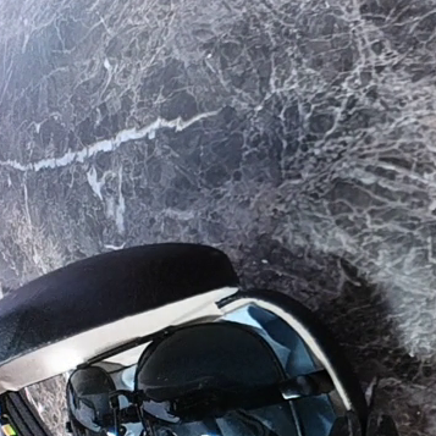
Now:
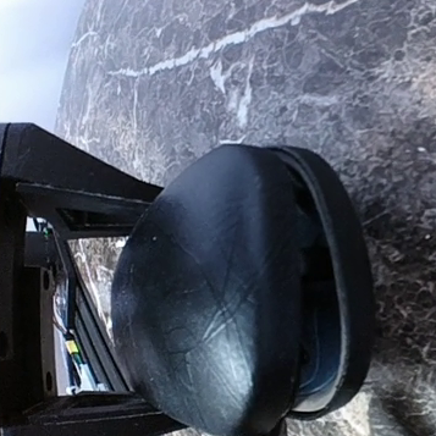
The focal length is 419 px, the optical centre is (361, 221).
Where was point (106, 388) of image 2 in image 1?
out of view
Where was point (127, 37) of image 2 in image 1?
[10, 127]
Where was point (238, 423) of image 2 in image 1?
on the gripper
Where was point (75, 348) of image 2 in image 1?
[12, 431]
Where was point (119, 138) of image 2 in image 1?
[16, 231]
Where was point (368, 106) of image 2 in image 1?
[218, 222]
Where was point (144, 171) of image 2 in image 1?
[45, 267]
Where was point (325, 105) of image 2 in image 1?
[185, 219]
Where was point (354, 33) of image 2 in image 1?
[200, 152]
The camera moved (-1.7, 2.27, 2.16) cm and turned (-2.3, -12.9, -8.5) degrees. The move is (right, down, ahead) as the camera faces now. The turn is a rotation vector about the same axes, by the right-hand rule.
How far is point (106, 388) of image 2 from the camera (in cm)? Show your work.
Match in image 1: out of view, so can't triangulate
Depth ≈ 28.2 cm
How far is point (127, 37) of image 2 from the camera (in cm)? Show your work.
Match in image 1: (10, 127)
Lens distortion: too large to triangulate
Depth ≈ 26.2 cm
